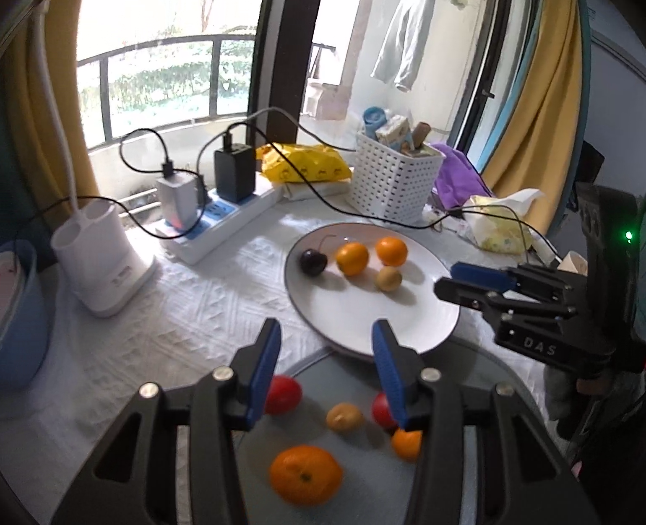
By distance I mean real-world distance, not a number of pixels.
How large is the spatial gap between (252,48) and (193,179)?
277mm

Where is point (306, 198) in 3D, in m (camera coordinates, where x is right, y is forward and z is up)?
(-0.024, 0.379, 0.097)

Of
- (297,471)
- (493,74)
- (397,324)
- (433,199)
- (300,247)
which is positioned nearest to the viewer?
(297,471)

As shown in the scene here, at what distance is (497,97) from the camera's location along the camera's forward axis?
99.8 cm

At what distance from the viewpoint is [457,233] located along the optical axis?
0.378 meters

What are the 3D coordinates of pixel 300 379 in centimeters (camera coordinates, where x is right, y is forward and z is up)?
(-1.8, 18.9, -9.2)

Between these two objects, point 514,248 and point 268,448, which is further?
point 514,248

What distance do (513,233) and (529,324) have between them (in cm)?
32.8

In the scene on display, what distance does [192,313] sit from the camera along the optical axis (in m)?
0.215

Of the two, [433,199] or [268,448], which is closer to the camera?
[268,448]

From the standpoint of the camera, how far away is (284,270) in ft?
0.753

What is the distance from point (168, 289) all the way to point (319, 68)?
2.171 m

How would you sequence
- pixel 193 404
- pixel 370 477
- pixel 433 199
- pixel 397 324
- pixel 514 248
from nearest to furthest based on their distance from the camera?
pixel 193 404 < pixel 370 477 < pixel 397 324 < pixel 514 248 < pixel 433 199

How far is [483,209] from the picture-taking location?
35.1cm

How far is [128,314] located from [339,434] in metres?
0.218

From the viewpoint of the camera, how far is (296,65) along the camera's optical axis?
0.309 metres

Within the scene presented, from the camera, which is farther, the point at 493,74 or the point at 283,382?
the point at 493,74

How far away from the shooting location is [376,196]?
340mm

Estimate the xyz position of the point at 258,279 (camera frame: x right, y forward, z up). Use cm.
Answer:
(-6.7, 26.0, -1.7)

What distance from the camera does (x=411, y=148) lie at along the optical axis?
0.306 metres

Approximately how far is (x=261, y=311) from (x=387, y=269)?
0.425 ft

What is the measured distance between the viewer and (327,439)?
0.155m

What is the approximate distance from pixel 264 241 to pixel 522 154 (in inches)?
41.76
